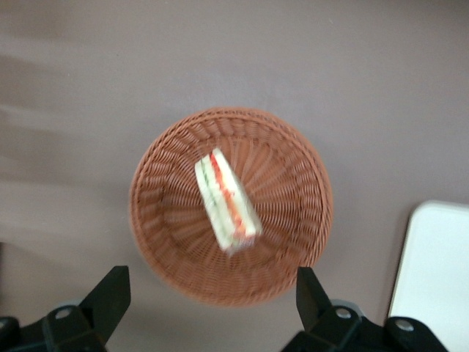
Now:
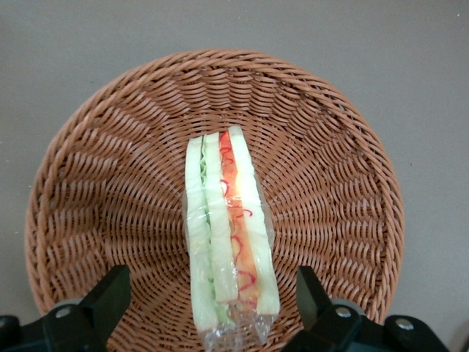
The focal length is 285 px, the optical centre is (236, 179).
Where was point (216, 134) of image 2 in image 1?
[207, 155]
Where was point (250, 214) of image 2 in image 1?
[233, 194]
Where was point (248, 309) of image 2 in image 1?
[241, 235]
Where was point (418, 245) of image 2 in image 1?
[355, 173]
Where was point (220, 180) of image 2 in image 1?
[215, 181]
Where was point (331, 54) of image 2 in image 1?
[259, 79]
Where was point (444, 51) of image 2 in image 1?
[330, 47]
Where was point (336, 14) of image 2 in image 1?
[253, 53]
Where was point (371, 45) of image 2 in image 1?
[281, 63]
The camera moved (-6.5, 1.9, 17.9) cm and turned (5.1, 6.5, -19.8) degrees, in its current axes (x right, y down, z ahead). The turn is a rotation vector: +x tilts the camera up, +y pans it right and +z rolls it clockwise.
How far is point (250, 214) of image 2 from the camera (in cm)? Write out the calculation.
Match in image 1: (233, 194)
Lens distortion: small
Without the rotation = (233, 194) rotated by (-5.1, -6.5, 19.8) degrees = (192, 212)
Parallax in x = 192 - 250 = -58 px
Pixels from centre = 192 - 236 = -44 px
Depth = (focal length * move right - pixels from centre * move ahead) / parallax = (285 * (-6.5) - (-44) * 17.9) / (-58) = (-1852.5 - (-787.6)) / (-58) = -1064.9 / (-58) = 18.4 cm
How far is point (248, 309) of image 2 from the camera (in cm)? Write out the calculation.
Match in image 1: (241, 235)
Lens distortion: small
Without the rotation = (241, 235) rotated by (-5.1, -6.5, 19.8) degrees = (185, 255)
Parallax in x = 185 - 248 = -63 px
Pixels from centre = 185 - 236 = -51 px
Depth = (focal length * move right - pixels from centre * move ahead) / parallax = (285 * (-6.5) - (-51) * 17.9) / (-63) = (-1852.5 - (-912.9)) / (-63) = -939.6 / (-63) = 14.9 cm
